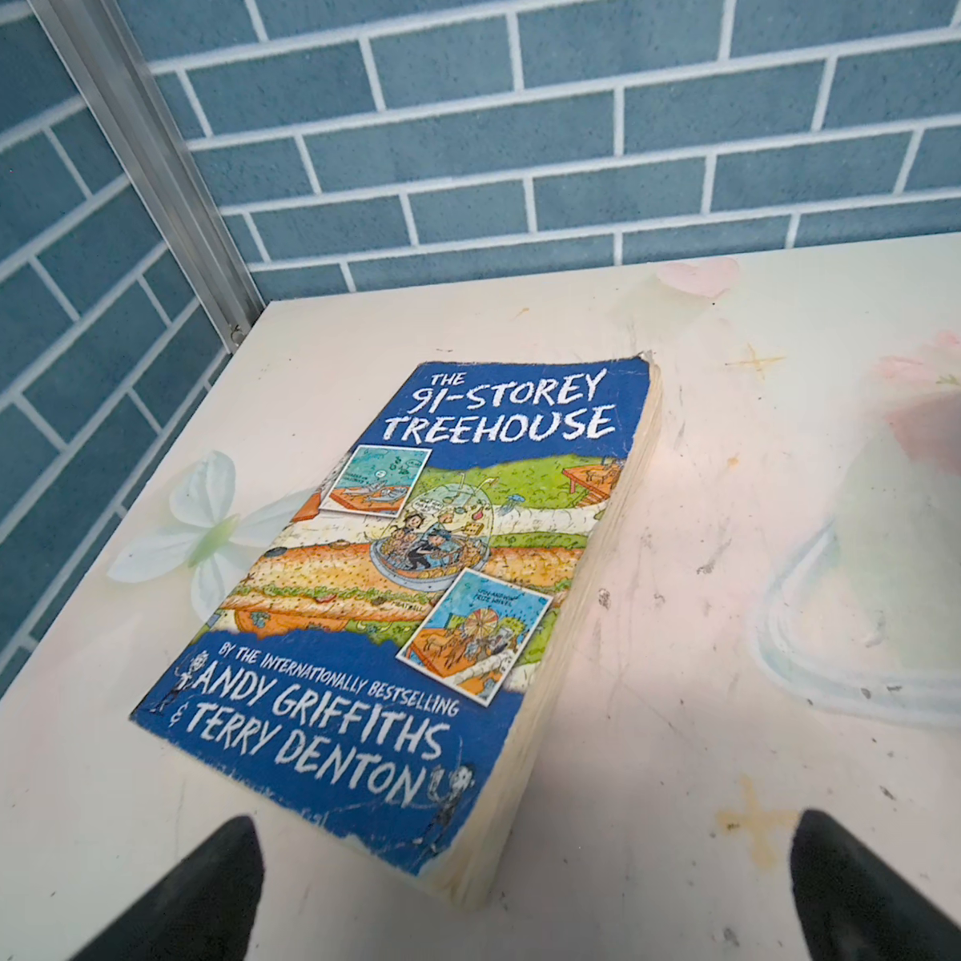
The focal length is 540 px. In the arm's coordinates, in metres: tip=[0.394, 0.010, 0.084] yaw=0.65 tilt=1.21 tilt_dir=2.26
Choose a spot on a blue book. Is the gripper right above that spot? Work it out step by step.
Blue book: pixel (440, 582)
Spot straight below the gripper: (559, 897)
Offset right in the picture ~ -0.037 m
Offset up in the picture ~ 0.083 m
Picture right, in the arm's axes = (cos(yaw), sin(yaw)) = (cos(0.65), sin(0.65)) = (0.796, 0.605)
Picture up, in the arm's axes = (-sin(yaw), cos(yaw)) = (-0.605, 0.796)
Move = offset right * picture right + offset up * picture up = -0.037 * (0.796, 0.605) + 0.083 * (-0.605, 0.796) = (-0.080, 0.044) m
Goal = tip + move = (0.394, 0.010) + (-0.080, 0.044) = (0.314, 0.054) m
Distance to move = sqrt((-0.080)**2 + 0.044**2) = 0.091 m
Lined up (within 0.02 m)? 0.091 >= 0.02, so no
